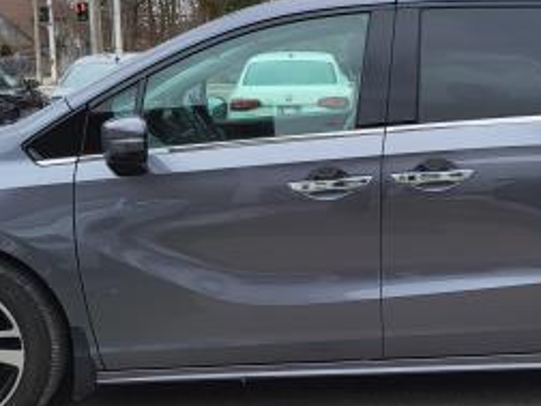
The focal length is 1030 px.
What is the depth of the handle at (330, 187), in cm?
370.8
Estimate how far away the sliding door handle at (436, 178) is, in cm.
370.2
